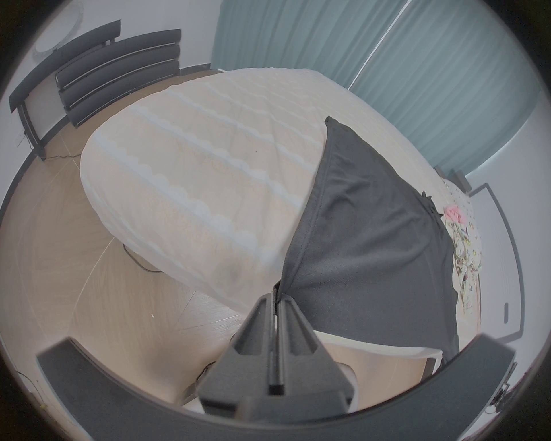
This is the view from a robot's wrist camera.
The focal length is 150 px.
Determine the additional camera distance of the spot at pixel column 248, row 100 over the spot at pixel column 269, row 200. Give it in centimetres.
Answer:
My estimate is 9.7 cm.
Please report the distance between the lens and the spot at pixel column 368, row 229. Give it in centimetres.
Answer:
20.3 cm or so.
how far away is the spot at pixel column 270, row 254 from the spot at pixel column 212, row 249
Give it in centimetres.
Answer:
Best guess: 5.6 cm.
